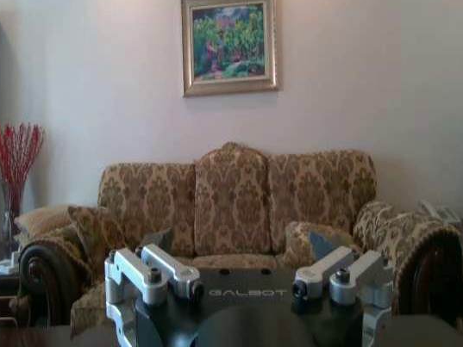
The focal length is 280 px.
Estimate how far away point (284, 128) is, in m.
2.271
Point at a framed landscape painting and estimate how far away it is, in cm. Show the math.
Position in the image: (230, 42)
Endpoints: (182, 45), (276, 38)
Size in pixels = √((276 - 182)² + (45 - 38)²) = 94 px
Physical size ≈ 77.9 cm
Distance from the camera = focal length · physical size / size in pixels = 280 · 77.9 / 94 = 232.0 cm
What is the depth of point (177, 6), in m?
2.379
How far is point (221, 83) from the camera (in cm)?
233.1
